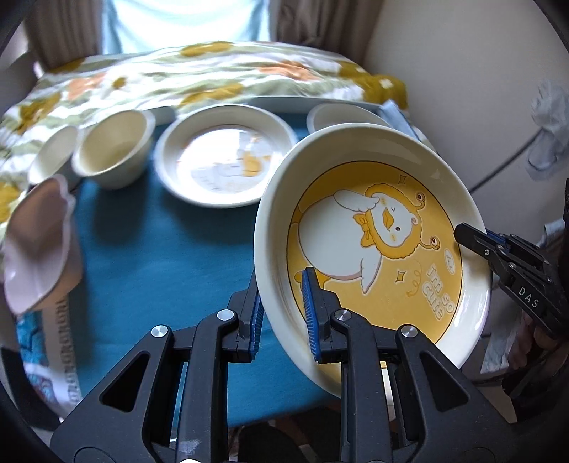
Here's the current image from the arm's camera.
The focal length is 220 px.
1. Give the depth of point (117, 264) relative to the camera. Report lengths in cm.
18.1cm
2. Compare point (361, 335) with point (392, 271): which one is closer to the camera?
point (361, 335)
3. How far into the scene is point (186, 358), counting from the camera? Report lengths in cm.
6.4cm
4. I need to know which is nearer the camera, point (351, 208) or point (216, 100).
point (351, 208)
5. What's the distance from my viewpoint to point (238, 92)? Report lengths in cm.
57.3cm
